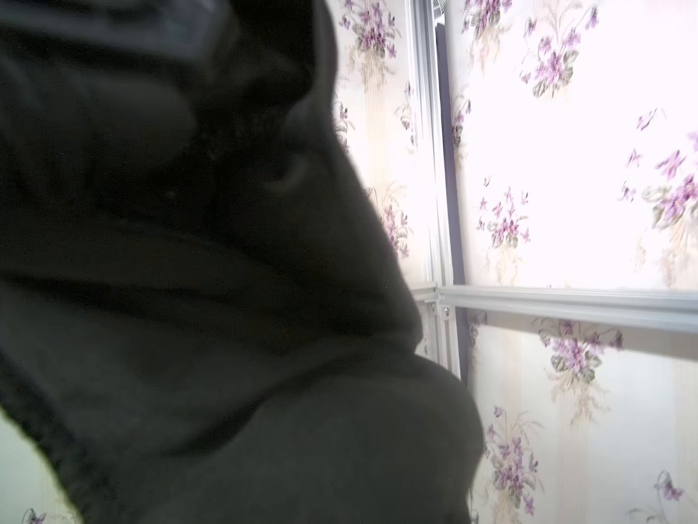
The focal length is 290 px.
[request] Of the point at <548, 480> and the point at <502, 364>, which is a longer way from the camera?
A: the point at <548, 480>
B: the point at <502, 364>
[reply] B
[request] What is the depth value of the point at <663, 191>?
A: 62.3 cm
B: 28.8 cm
[reply] B
[request] Distance from the point at <663, 191> to the point at <502, 364>?
A: 32.7 cm
B: 93.3 cm
C: 157.6 cm
D: 55.3 cm
[reply] A
[request] Estimate the camera's range to the point at <379, 73>.
A: 54.8 cm
B: 32.4 cm
[reply] A
[request] Can you tell how far the point at <576, 398> is from the camera?
A: 37.9 cm
B: 77.1 cm
[reply] A
[request] What's the distance between the point at <576, 398> and the point at <379, 73>?
A: 59.3 cm
B: 111.3 cm
[reply] A
